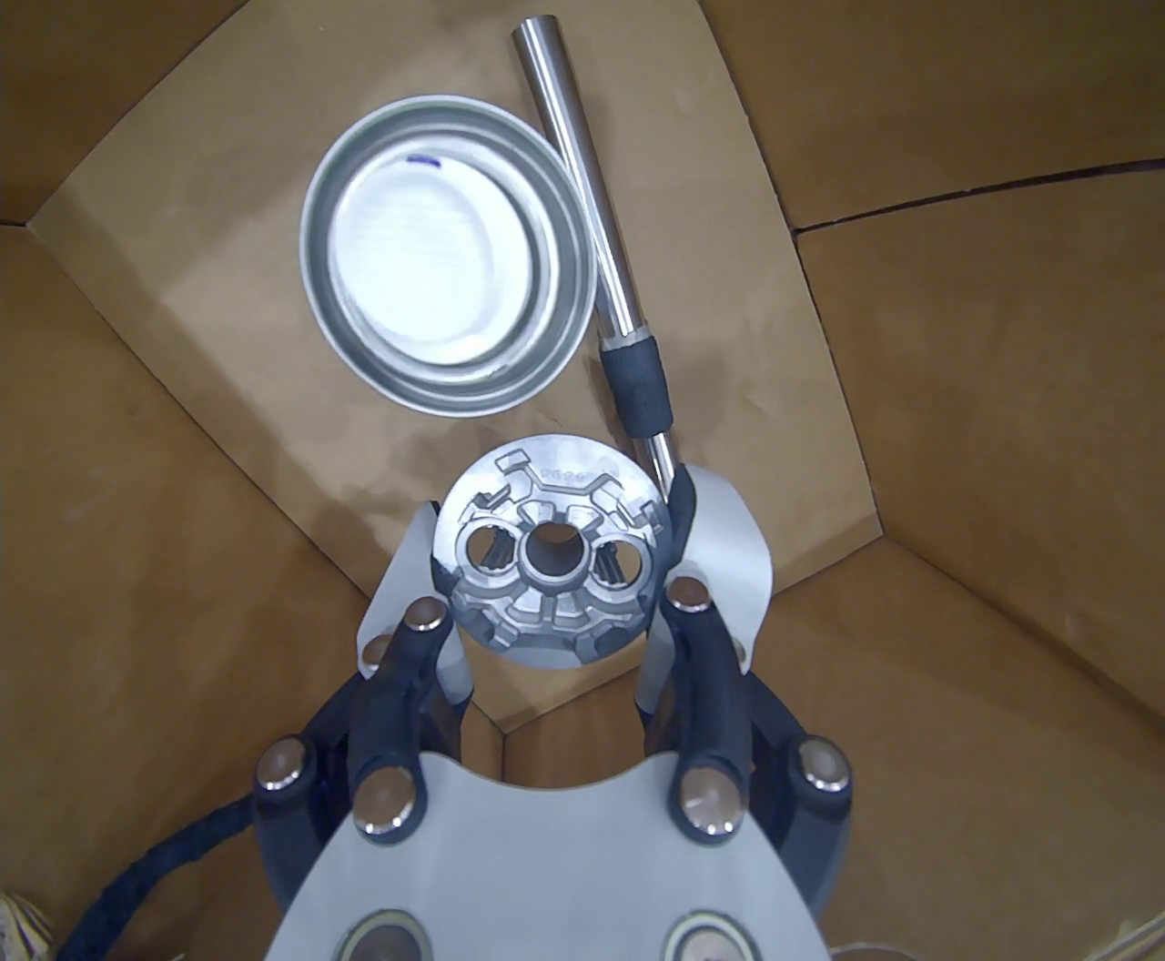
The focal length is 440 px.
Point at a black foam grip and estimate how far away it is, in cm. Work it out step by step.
Location: (633, 369)
Edges: (627, 347), (654, 435)
Apparent size = sqrt((654 - 627)^2 + (435 - 347)^2) = 92 px
Real size: about 3.4 cm
Depth = focal length * real size / apparent size = 440 * 3.4 / 92 = 16.3 cm
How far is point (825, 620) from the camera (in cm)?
19.4
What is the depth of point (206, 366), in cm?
16.1
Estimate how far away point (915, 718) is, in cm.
14.6
